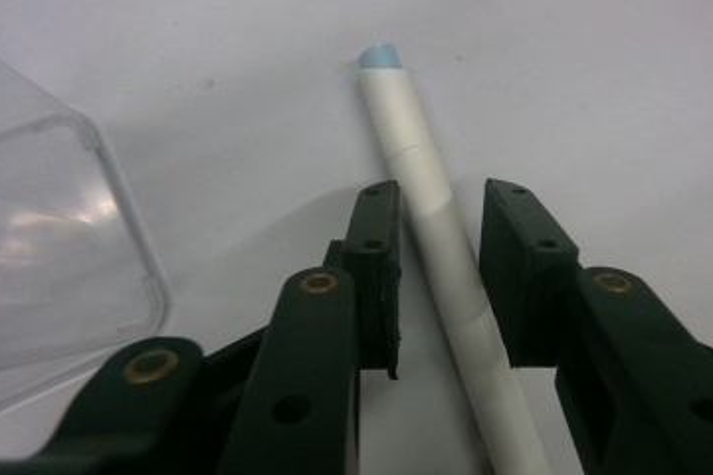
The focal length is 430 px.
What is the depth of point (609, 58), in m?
0.126
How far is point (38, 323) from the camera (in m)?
0.095
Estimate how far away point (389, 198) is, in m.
0.088
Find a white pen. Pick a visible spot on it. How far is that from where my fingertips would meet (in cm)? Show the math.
Where the fingertips would meet: at (449, 262), depth ≈ 11.2 cm
White pen: at (410, 155), depth ≈ 10.2 cm
Forward = object depth - fingertip depth = 10.2 - 11.2 = -1.0 cm
Right of the fingertips ≈ -1.0 cm
Down from the fingertips ≈ -2.6 cm
Distance = √(forward² + right² + down²) = √((-1.0)² + (-1.0)² + (-2.6)²) = 3.0 cm
